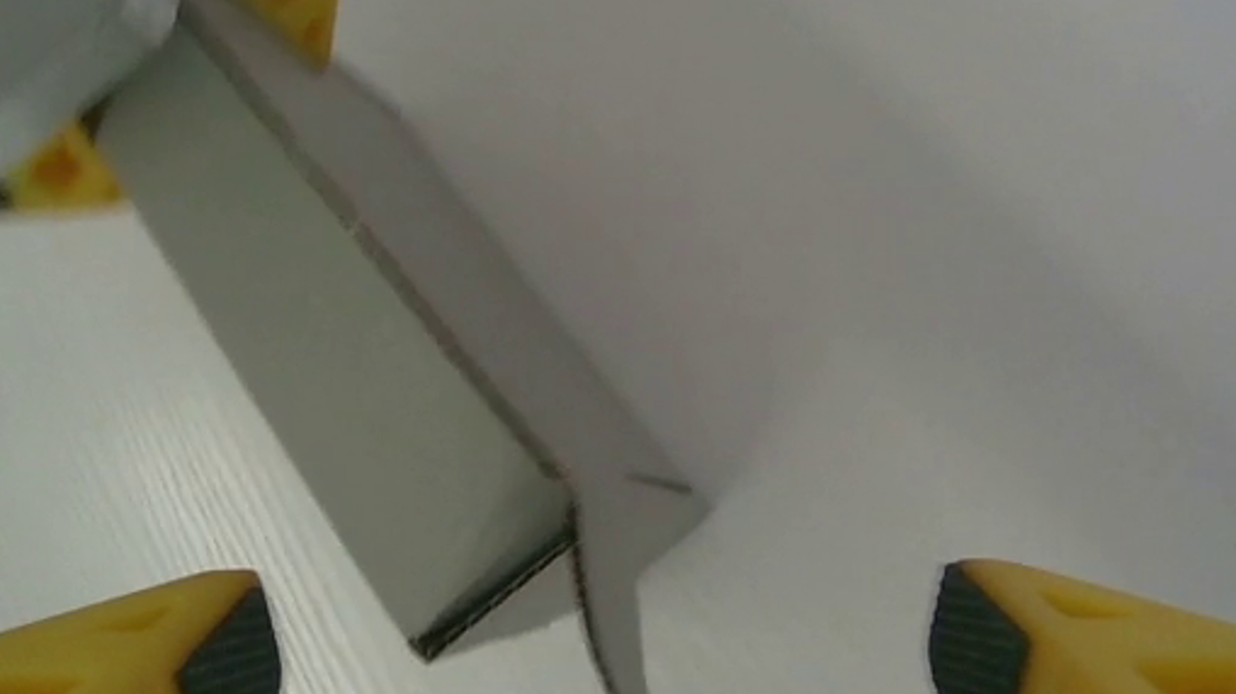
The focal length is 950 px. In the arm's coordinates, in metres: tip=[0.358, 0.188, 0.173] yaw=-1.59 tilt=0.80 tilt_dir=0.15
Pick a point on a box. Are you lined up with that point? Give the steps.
Box: at (484, 474)
Going straight down, the gripper lands at: (712, 589)
Gap right in the picture ≈ -0.024 m
Gap up in the picture ≈ 0.019 m
Picture right, in the arm's axes = (cos(yaw), sin(yaw)) = (cos(-1.59), sin(-1.59)) = (-0.019, -1.000)
Picture up, in the arm's axes = (-sin(yaw), cos(yaw)) = (1.000, -0.019)
Move = gap right × picture right + gap up × picture up = -0.024 × (-0.019, -1.000) + 0.019 × (1.000, -0.019) = (0.019, 0.024) m
New position = tip + move = (0.358, 0.188) + (0.019, 0.024) = (0.377, 0.212) m
Distance to move = √(0.019² + 0.024²) = 0.031 m
Lined up (within 0.02 m)? 0.031 ≥ 0.02, so no
